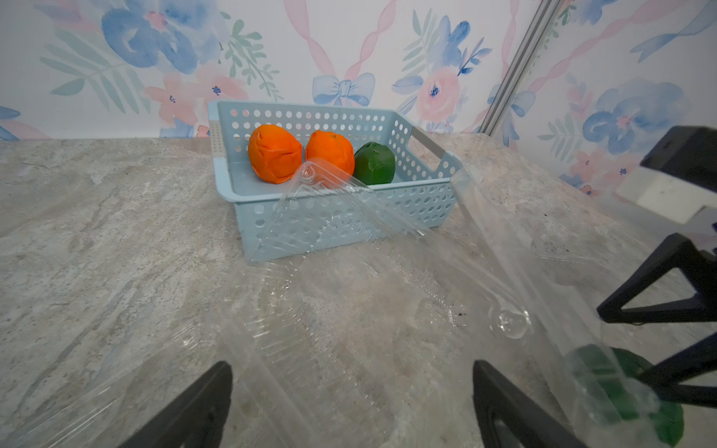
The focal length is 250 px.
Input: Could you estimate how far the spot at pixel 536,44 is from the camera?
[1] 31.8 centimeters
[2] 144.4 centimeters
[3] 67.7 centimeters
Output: 3
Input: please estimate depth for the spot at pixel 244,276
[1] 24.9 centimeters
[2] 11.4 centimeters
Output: 1
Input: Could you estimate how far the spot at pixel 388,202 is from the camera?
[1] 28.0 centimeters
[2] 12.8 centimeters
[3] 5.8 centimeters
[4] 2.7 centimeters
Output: 1
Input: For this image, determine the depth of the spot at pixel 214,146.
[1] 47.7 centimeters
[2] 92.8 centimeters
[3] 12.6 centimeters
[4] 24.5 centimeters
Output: 4
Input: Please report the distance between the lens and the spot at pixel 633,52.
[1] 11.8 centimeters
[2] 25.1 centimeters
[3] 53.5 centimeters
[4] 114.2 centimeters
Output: 3
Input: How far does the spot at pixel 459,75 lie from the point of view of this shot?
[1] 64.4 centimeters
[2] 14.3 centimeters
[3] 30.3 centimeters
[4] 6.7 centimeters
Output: 1
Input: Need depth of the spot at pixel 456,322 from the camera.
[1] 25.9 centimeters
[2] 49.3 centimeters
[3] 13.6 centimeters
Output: 1
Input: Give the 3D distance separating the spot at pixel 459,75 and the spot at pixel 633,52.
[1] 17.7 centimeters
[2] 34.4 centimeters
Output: 2
